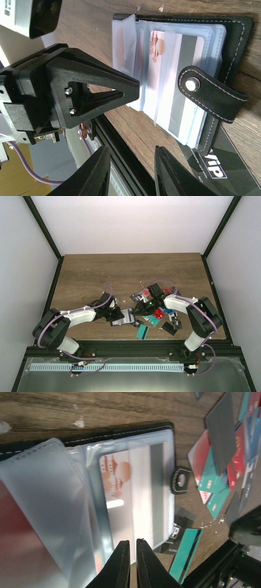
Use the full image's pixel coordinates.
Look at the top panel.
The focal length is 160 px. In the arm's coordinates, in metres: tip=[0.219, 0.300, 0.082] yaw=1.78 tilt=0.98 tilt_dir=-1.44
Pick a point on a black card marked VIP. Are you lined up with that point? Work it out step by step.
Black card marked VIP: pixel (222, 173)
Going straight down, the gripper lands at: (193, 126)
Gap right in the image: about 0.024 m
Gap up in the image: about -0.037 m
Image right, in the arm's axes = (cos(yaw), sin(yaw)) = (cos(1.78), sin(1.78)) = (-0.208, 0.978)
Image up, in the arm's axes = (-sin(yaw), cos(yaw)) = (-0.978, -0.208)
Move = gap right * image right + gap up * image up = 0.024 * (-0.208, 0.978) + (-0.037) * (-0.978, -0.208) = (0.031, 0.031) m
New position = tip + move = (0.219, 0.300) + (0.031, 0.031) = (0.250, 0.331) m
Distance to move = sqrt(0.031^2 + 0.031^2) = 0.044 m
Lined up (within 0.02 m)? 0.044 >= 0.02, so no
